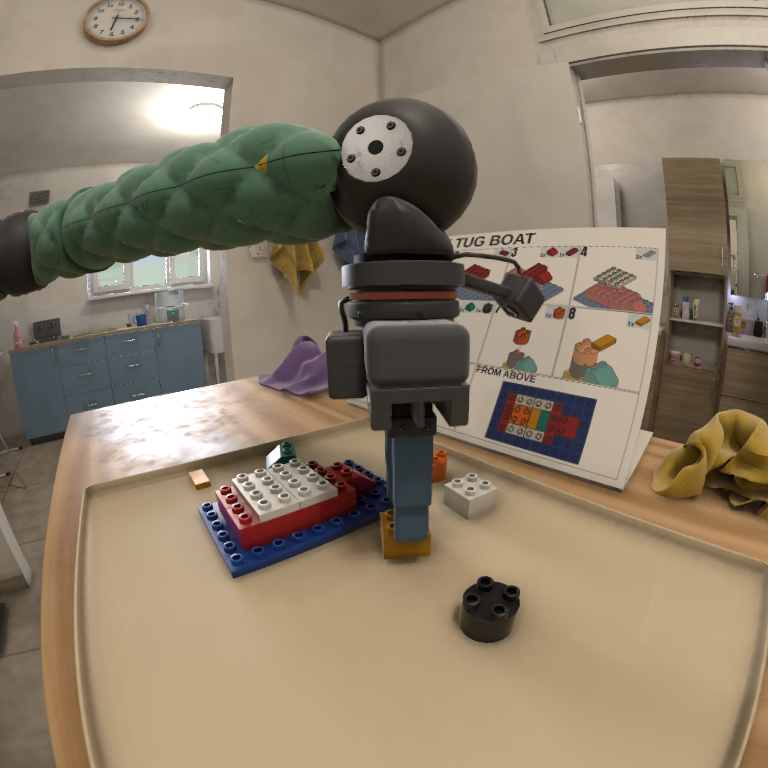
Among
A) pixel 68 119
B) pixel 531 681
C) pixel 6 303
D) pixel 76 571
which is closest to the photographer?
pixel 531 681

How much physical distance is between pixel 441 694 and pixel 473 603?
0.051 metres

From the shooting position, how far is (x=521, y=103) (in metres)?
1.114

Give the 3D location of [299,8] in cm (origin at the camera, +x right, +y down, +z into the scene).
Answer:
(-44.2, -196.6, 123.9)

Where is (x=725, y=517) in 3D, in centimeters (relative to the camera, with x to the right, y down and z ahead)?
(30.5, 11.9, 22.4)

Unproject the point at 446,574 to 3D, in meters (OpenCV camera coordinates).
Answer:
(0.040, 0.123, 0.220)

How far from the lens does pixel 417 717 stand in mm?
121

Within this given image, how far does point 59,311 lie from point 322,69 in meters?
3.291

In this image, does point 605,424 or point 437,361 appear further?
point 605,424

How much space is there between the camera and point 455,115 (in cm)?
129.1

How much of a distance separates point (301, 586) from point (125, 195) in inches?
12.30

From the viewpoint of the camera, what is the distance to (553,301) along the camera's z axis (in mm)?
409

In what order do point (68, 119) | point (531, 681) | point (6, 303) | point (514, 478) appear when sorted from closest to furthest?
point (531, 681) → point (514, 478) → point (68, 119) → point (6, 303)

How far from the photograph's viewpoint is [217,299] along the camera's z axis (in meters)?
3.905

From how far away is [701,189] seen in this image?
60.80 inches

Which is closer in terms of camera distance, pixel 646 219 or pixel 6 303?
pixel 646 219

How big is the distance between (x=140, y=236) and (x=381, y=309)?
205 mm

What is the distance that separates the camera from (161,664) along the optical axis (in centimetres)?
13.5

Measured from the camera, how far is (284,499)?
0.250 metres

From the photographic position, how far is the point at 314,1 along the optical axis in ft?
3.922

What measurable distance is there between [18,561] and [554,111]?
110.10 inches

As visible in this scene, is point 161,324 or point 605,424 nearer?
point 605,424

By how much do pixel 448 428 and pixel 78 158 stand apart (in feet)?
13.817
